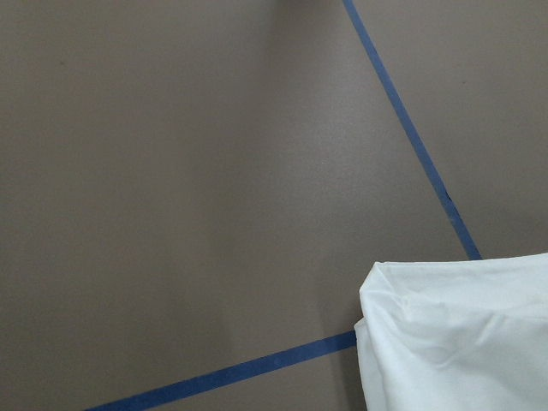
[request] distance from camera to point <113, 338> in mm? Digits only.
[reply] 260
[request] distance from camera to point <74, 259> in mm? Digits only.
[reply] 279
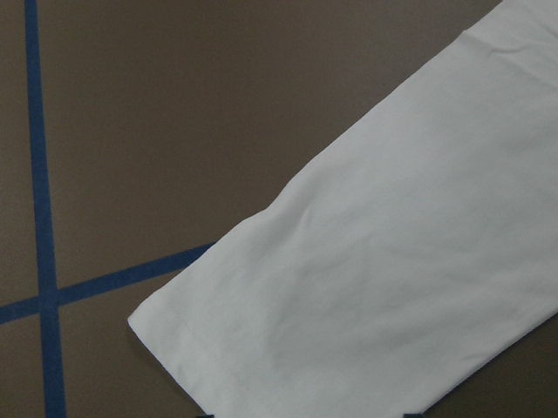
[request] distance from camera to point <102, 322> in mm? Digits only.
[reply] 214
[request] distance from camera to point <119, 215> in mm? Digits only.
[reply] 241
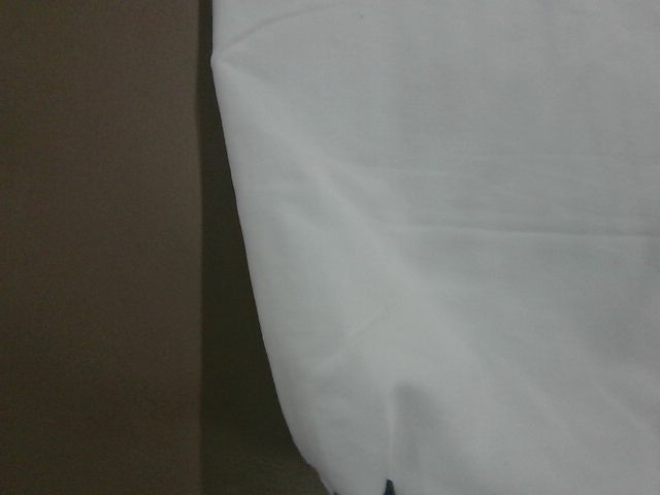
[request] distance from camera to point <301, 472> in mm? Digits only.
[reply] 183
[request] distance from camera to point <431, 284> in mm? Digits only.
[reply] 213
